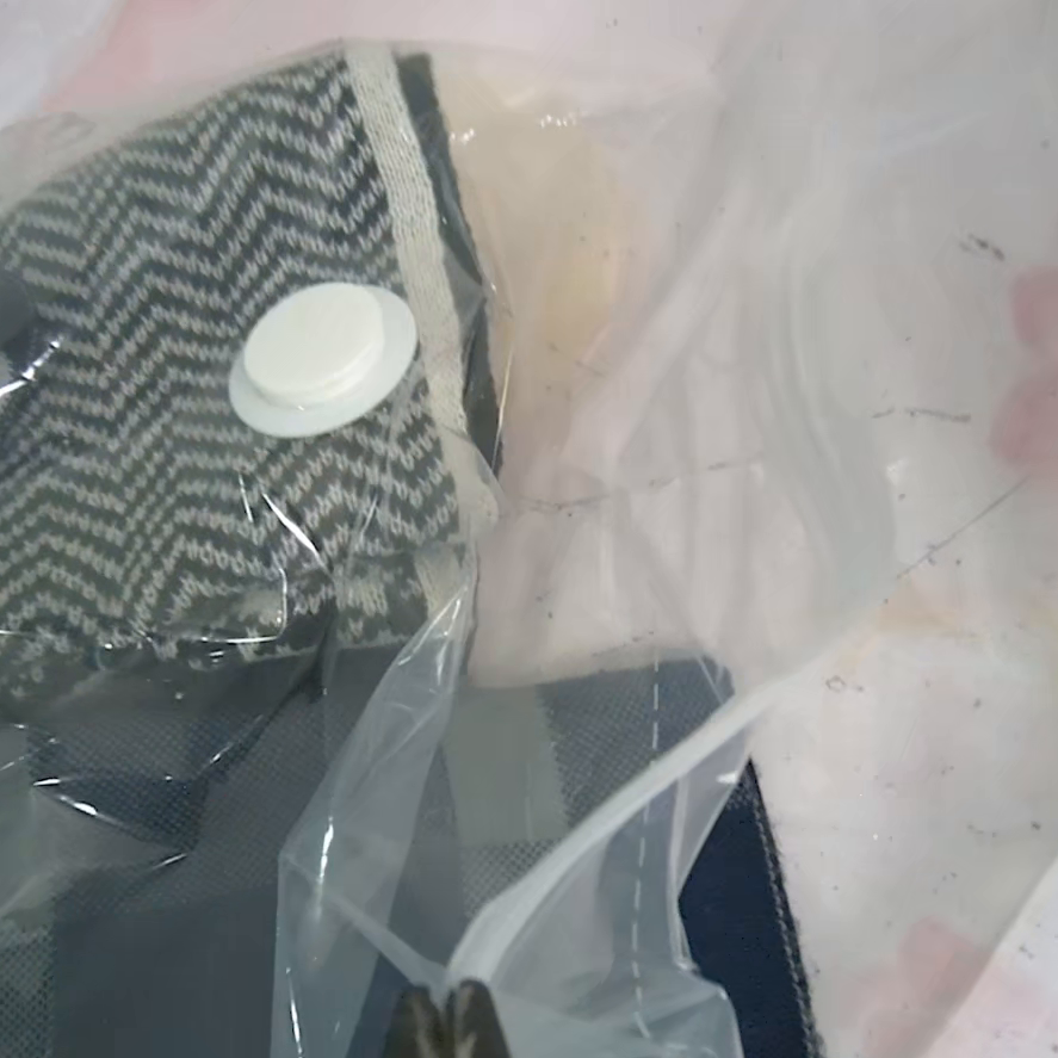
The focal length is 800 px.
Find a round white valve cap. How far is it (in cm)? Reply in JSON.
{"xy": [334, 338], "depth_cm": 22.2}
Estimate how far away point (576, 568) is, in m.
0.263
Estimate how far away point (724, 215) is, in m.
0.281
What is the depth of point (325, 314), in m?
0.226
